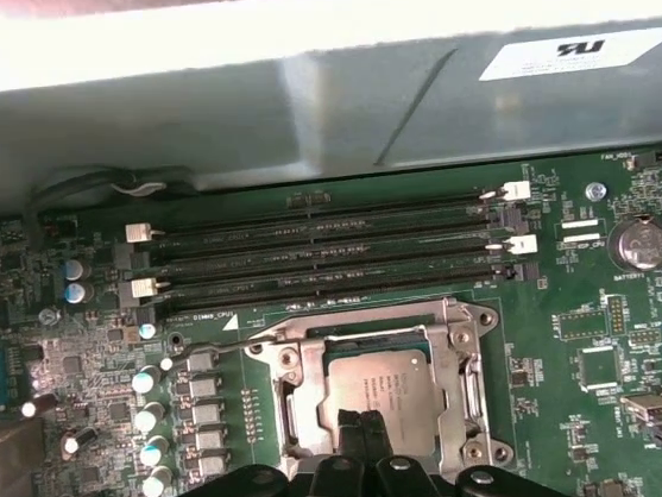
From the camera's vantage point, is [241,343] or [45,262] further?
[45,262]

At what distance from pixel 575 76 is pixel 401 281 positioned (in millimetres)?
106

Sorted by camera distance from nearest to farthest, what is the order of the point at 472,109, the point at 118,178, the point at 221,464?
the point at 472,109, the point at 118,178, the point at 221,464

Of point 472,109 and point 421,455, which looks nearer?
point 472,109

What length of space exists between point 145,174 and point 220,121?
0.189 feet

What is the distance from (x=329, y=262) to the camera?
18.9 cm

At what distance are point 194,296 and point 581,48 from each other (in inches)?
6.14

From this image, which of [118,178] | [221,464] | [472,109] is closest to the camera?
[472,109]

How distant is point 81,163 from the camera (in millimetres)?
140

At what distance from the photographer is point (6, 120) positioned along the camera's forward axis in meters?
0.100

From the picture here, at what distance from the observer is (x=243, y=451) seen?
19.0cm

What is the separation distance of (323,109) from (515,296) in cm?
12.9

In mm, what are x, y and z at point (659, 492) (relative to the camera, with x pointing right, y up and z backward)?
(136, -101, -193)

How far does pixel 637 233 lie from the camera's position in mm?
187

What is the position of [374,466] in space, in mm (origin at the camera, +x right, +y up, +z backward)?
(11, -54, -116)

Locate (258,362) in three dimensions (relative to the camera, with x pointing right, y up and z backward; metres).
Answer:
(-0.029, -0.046, -0.190)

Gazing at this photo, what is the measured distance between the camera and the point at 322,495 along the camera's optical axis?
0.095 metres

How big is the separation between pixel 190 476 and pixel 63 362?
69mm

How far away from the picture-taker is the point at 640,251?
18.7cm

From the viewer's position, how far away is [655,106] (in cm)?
13.6

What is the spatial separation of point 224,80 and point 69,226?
132 mm

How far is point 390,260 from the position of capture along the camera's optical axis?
0.189 m

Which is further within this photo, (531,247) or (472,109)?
(531,247)
